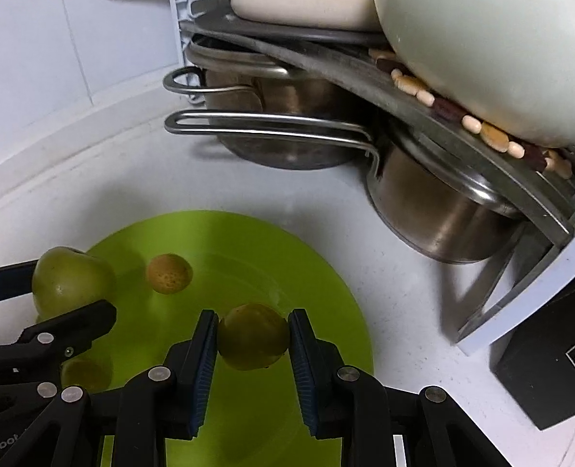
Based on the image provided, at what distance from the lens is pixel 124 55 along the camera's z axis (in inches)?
10.50

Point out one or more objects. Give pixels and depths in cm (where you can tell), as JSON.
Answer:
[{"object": "small yellow-green fruit", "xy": [253, 336], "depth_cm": 10.4}, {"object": "two-tier pot rack", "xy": [345, 65], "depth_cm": 15.0}, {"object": "pale round pot", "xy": [503, 27]}, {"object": "black knife block", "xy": [556, 369]}]

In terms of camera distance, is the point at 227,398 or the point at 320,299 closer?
the point at 227,398

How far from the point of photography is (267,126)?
21.4 centimetres

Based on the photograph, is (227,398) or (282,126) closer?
(227,398)

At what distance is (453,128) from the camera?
11.3 cm

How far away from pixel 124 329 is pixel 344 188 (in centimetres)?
21.6

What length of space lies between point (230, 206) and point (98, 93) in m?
0.23

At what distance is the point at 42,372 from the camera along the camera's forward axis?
2.78 inches

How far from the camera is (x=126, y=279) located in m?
0.18

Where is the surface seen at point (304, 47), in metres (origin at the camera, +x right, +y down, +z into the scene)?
(0.014, -0.122, 0.168)

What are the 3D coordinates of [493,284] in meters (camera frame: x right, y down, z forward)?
(0.170, 0.040, 0.198)

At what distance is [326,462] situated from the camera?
11.7 cm

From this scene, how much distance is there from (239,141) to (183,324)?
174 millimetres

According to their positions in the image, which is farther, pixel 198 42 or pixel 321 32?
pixel 198 42

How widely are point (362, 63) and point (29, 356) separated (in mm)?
214

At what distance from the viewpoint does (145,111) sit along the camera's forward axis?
1.058 feet

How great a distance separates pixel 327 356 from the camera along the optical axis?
0.09m
